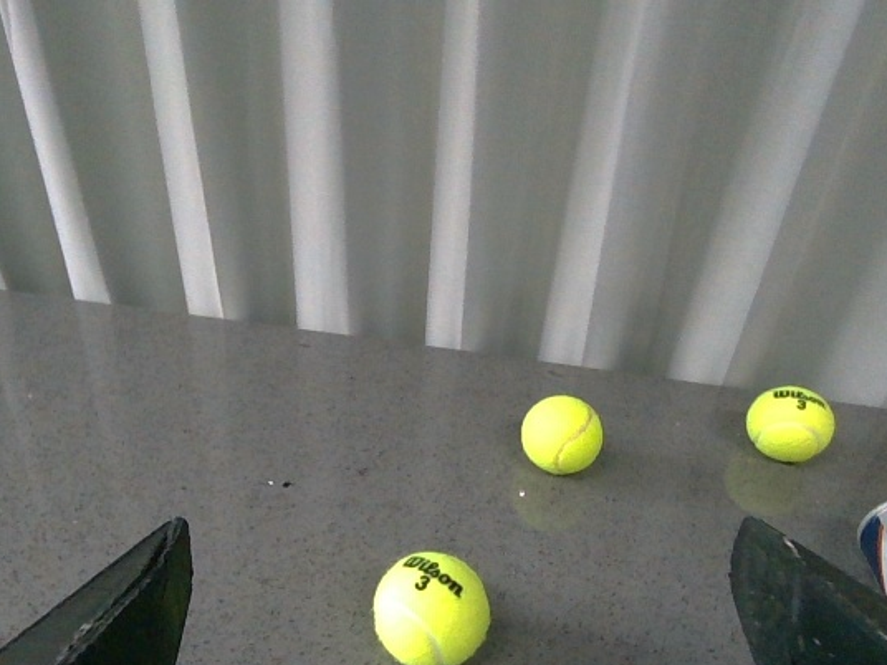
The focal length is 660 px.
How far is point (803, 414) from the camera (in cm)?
56.2
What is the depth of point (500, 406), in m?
0.657
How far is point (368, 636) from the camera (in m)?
0.407
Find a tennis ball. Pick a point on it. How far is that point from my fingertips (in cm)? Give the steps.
Where the fingertips would meet: at (453, 546), depth ~ 10.2 cm
Tennis ball: at (432, 611), depth ~ 35.8 cm
Forward = object depth - fingertip depth = 35.8 - 10.2 = 25.6 cm
Right of the fingertips ~ 1.1 cm
Down from the fingertips ~ 8.9 cm
Distance = sqrt(forward**2 + right**2 + down**2) = sqrt(25.6**2 + 1.1**2 + 8.9**2) = 27.1 cm
